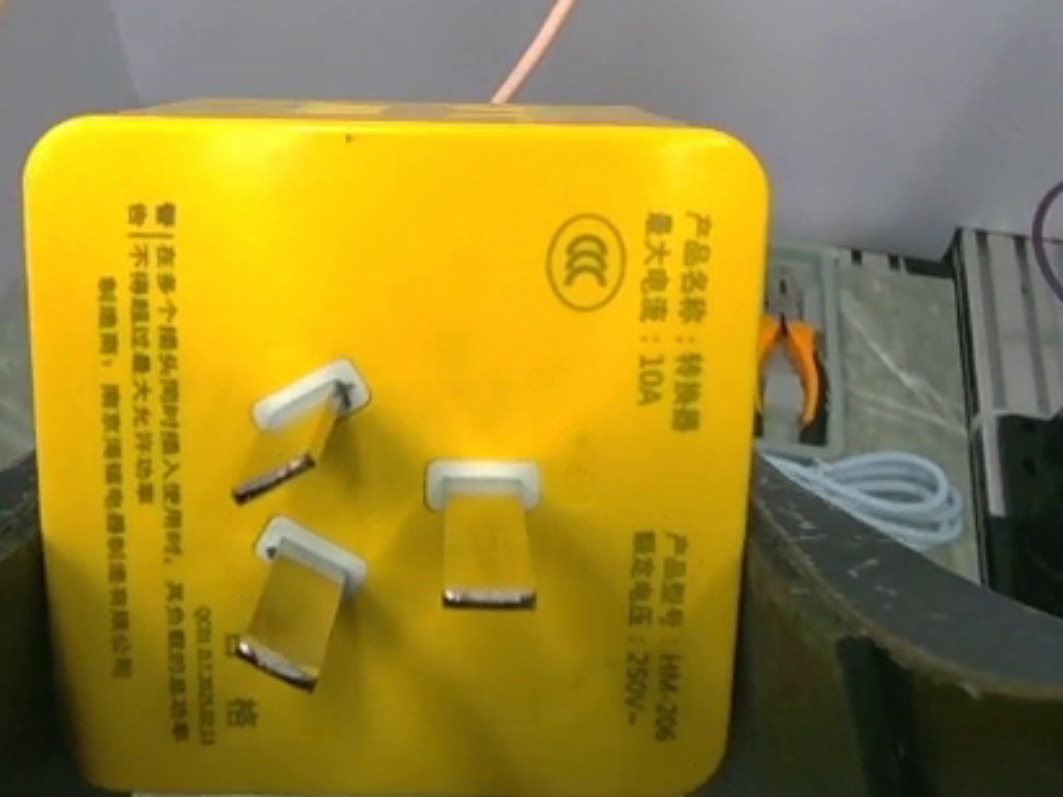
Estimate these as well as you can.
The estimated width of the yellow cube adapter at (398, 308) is 0.060 m.
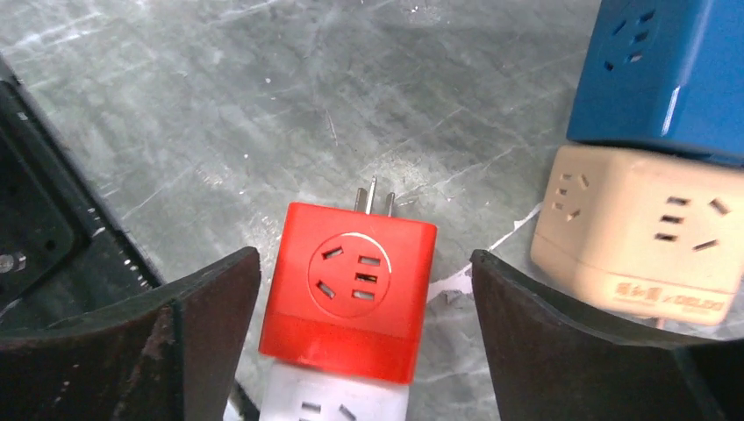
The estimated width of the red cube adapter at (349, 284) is 0.057 m.
